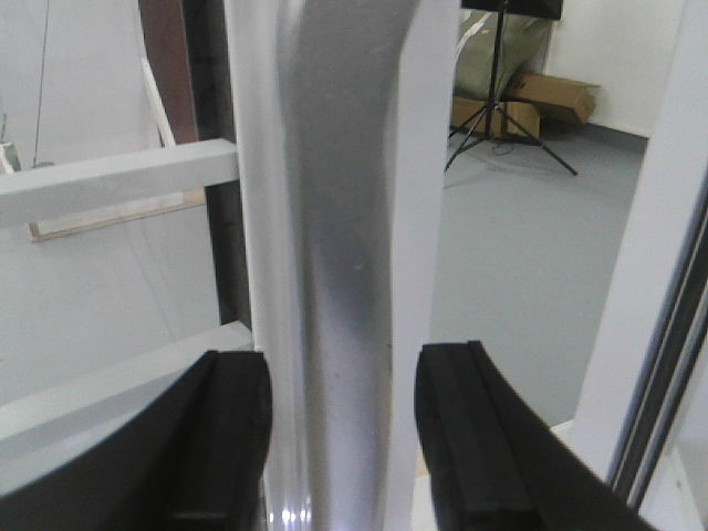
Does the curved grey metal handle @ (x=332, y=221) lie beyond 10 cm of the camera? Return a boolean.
True
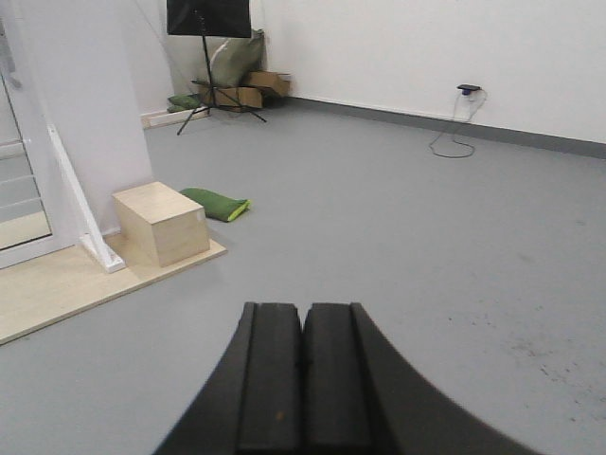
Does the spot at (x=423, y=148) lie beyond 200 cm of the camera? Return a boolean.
True
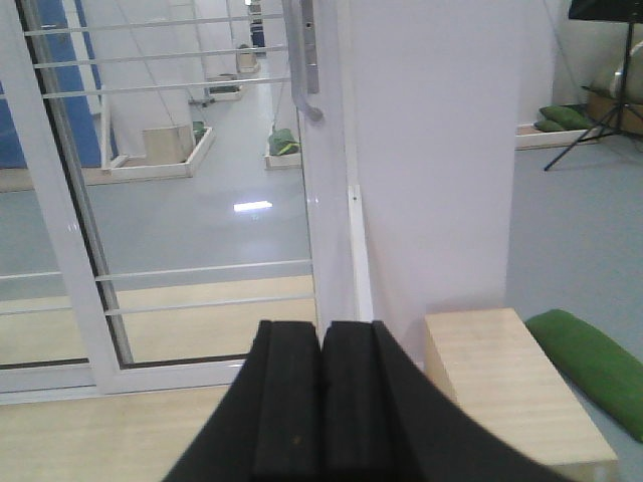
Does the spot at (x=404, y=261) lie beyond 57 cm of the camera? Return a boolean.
True
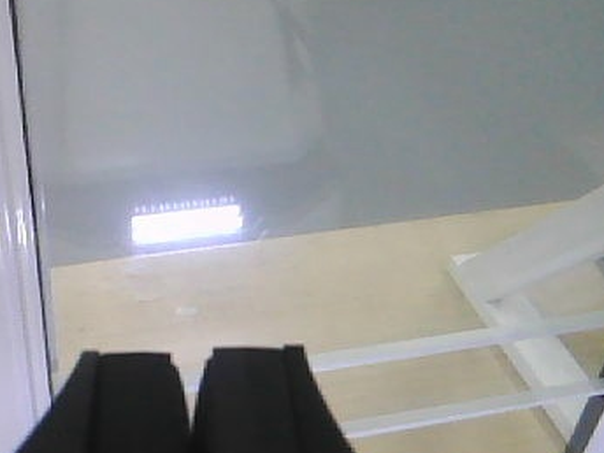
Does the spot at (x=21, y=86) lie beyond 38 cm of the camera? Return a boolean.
True
